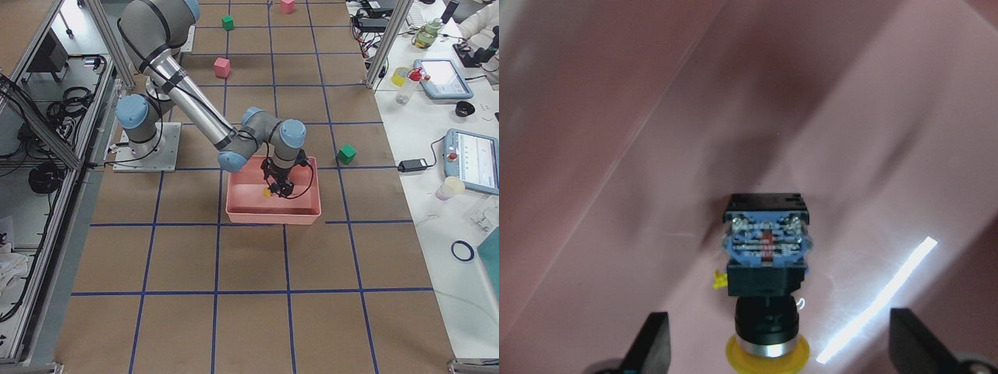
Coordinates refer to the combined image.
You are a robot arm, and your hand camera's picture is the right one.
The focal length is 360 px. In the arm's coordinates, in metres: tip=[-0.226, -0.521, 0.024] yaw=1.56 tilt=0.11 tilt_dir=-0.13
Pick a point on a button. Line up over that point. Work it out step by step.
Button: at (765, 264)
Spot straight below the gripper: (776, 318)
Gap right in the picture ≈ -0.005 m
Gap up in the picture ≈ 0.029 m
Picture right, in the arm's axes = (cos(yaw), sin(yaw)) = (cos(1.56), sin(1.56)) = (0.011, 1.000)
Picture up, in the arm's axes = (-sin(yaw), cos(yaw)) = (-1.000, 0.011)
Move = gap right × picture right + gap up × picture up = -0.005 × (0.011, 1.000) + 0.029 × (-1.000, 0.011) = (-0.029, -0.005) m
Goal = tip + move = (-0.226, -0.521) + (-0.029, -0.005) = (-0.255, -0.526) m
Distance to move = √((-0.029)² + (-0.005)²) = 0.029 m
Lined up already (within 0.02 m)? 0.029 ≥ 0.02, so no
